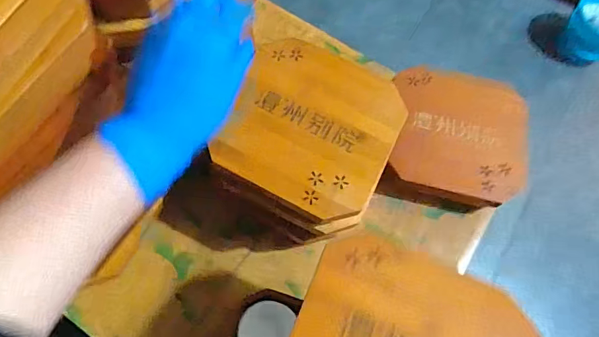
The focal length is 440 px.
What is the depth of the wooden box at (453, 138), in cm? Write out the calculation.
Endpoints: (381, 177), (527, 176)
Real span ≈ 23.7 cm
Span in the image = √((527 − 381)² + (177 − 176)²) = 146 px
Depth = focal length × real span / span in the image = 440 × 23.7 / 146 = 71.4 cm
